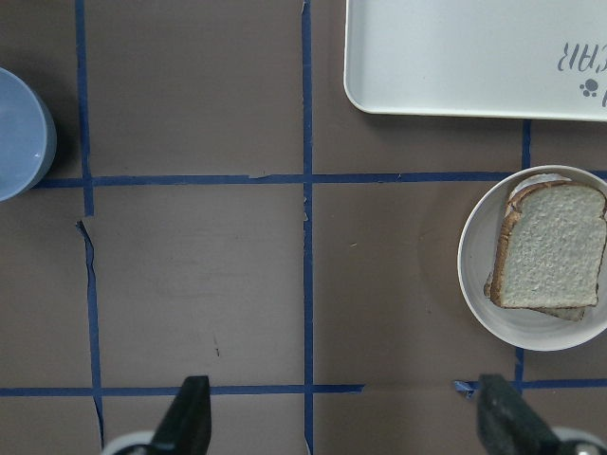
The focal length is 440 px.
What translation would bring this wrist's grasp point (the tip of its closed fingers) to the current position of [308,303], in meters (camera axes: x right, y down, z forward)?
(-0.009, 0.026, 0.332)

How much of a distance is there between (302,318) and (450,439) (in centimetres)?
22.2

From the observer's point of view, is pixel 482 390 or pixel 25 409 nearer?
pixel 482 390

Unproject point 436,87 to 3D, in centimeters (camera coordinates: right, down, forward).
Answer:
(14.0, -15.2, 47.3)

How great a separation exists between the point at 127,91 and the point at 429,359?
1.458 ft

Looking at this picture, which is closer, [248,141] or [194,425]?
[194,425]

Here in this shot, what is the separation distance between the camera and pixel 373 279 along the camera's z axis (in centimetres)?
49.1

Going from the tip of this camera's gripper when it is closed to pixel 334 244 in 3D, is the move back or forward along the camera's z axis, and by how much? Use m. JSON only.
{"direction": "forward", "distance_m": 0.327}

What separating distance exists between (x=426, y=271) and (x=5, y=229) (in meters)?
0.466

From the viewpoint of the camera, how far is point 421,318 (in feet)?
1.623

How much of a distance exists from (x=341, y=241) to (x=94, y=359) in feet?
1.011

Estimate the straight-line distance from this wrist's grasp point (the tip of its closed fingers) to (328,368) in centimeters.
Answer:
35.3

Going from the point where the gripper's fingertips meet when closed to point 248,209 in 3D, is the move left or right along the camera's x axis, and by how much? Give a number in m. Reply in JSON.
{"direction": "left", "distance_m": 0.075}

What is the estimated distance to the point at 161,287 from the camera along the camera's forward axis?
48.8 centimetres

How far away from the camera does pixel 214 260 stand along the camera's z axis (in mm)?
487

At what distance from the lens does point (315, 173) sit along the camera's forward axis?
18.92 inches

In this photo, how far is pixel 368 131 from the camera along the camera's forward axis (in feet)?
1.567

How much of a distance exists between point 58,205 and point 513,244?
483 mm

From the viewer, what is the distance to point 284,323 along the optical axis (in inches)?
19.43

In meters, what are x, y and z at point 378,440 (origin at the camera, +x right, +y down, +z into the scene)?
(0.084, 0.243, 0.506)

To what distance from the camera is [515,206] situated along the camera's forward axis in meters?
0.437

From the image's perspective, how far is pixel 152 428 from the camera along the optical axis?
50.2 cm

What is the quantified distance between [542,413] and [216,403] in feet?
1.227

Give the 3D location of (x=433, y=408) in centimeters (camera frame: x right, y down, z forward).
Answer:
(14.6, 20.5, 50.3)
